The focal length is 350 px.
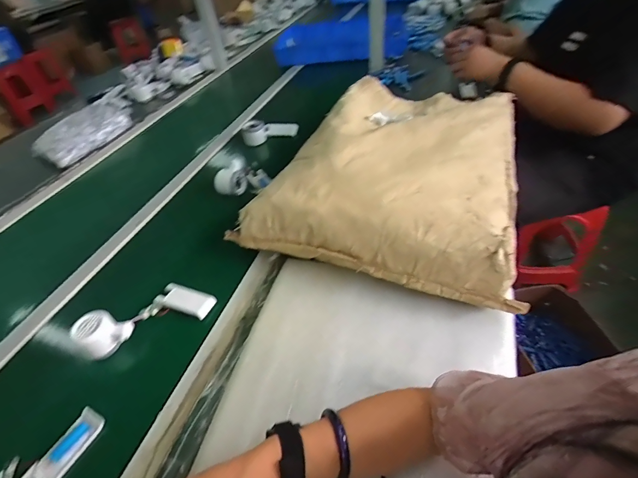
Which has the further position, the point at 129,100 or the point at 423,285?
the point at 129,100

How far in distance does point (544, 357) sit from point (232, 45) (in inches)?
74.50

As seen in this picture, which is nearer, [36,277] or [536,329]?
[36,277]

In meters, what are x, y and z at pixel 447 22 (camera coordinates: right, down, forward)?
(0.616, -1.039, 1.652)

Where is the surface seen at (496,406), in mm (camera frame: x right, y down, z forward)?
(145, 137, 282)

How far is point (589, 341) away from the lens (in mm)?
1134

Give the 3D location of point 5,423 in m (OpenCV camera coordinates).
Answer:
(-0.534, 0.314, 0.587)

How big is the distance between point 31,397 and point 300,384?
0.522 metres

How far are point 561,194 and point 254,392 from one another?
3.647 feet

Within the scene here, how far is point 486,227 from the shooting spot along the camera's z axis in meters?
0.495

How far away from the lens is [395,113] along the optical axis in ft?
3.048

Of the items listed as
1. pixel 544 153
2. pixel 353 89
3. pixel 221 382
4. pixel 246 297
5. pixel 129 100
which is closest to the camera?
pixel 221 382

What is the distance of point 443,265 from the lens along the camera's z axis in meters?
0.504

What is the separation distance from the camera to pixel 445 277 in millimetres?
512

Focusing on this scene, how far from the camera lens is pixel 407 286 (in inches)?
20.70

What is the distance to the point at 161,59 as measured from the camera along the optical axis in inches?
57.75

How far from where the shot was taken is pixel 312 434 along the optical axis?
13.78 inches

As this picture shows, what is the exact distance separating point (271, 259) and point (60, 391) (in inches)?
18.57

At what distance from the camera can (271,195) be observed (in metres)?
0.588

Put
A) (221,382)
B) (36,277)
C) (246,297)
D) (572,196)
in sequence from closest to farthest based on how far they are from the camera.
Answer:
(221,382), (246,297), (36,277), (572,196)

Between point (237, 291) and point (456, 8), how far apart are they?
1.671m

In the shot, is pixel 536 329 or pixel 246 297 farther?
pixel 536 329

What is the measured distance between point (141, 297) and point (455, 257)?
2.199 feet
